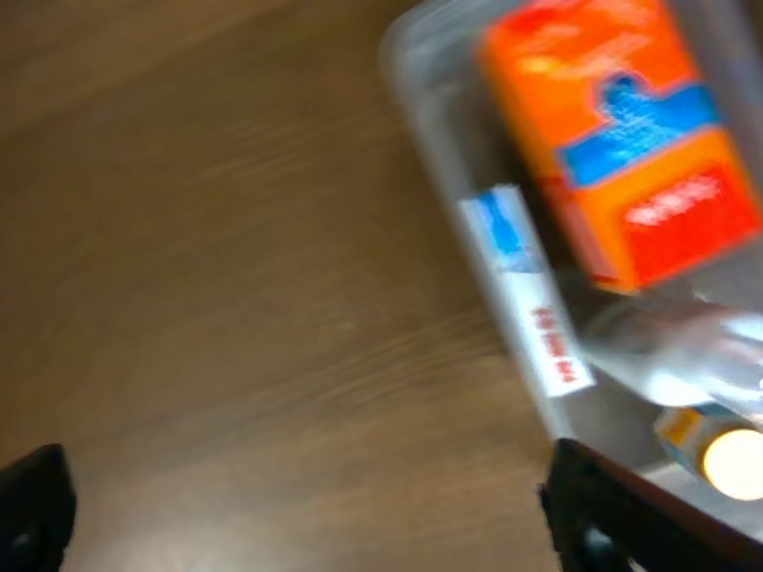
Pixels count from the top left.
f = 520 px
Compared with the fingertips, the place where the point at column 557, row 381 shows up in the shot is higher.
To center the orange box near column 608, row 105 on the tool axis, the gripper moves 135 millimetres right and 44 millimetres up.
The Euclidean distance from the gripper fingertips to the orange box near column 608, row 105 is 228 millimetres.
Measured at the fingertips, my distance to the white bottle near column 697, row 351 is 210 millimetres.
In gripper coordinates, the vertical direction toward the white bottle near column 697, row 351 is down.
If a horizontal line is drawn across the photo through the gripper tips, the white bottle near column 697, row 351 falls above it.
